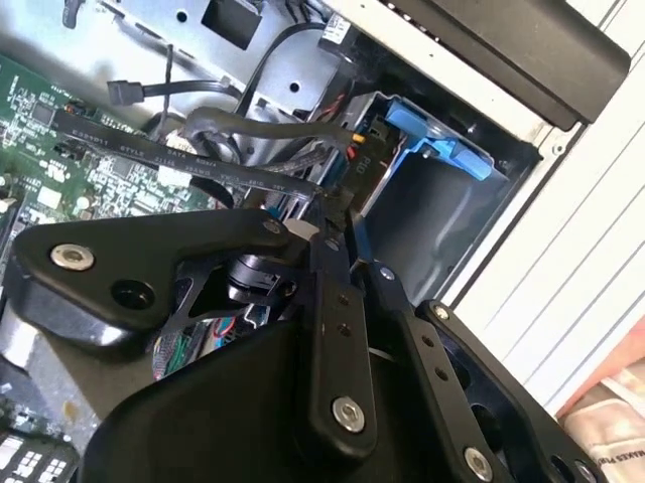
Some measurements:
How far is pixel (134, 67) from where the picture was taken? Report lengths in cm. Roughly 27.2 centimeters from the viewpoint.
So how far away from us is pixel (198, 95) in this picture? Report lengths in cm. Close to 27.8 centimeters.
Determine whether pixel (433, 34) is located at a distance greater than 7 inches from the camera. no
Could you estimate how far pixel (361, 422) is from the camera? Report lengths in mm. Somewhere near 64 millimeters.
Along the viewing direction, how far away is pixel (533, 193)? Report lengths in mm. I'd say 156 millimeters.
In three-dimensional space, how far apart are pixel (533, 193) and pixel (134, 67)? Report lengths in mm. Best guess: 261 millimeters.
